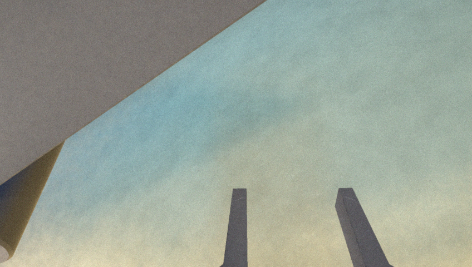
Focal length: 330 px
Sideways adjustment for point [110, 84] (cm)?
9.8 cm left

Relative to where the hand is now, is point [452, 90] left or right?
right

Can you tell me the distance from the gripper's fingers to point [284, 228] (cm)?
36.1 cm

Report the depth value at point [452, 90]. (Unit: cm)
42.5 cm

